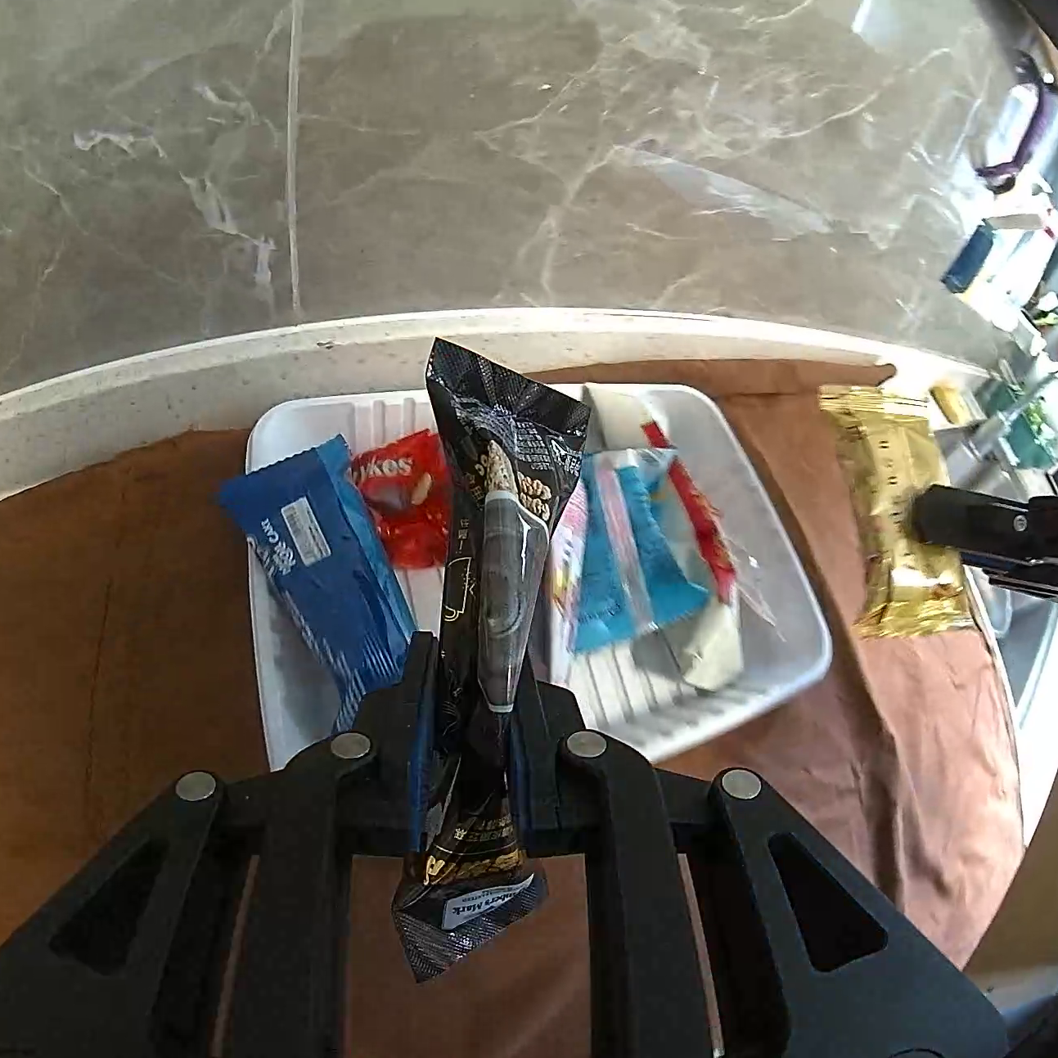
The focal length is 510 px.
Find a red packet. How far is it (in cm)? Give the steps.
Pixel: (405, 506)
Opposite edges: (389, 442), (435, 566)
Size in pixels = sqrt((435 - 389)^2 + (566 - 442)^2) = 132 px
Physical size: about 5.4 cm
Distance from the camera = focal length * physical size / size in pixels = 510 * 5.4 / 132 = 20.9 cm
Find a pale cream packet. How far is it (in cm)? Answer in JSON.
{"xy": [708, 650], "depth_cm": 20.6}
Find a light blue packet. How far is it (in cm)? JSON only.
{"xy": [618, 560], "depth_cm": 21.6}
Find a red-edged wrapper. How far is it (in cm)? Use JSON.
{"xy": [704, 519], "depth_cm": 23.4}
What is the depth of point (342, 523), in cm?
18.7
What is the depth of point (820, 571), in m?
0.271
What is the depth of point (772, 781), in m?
0.206
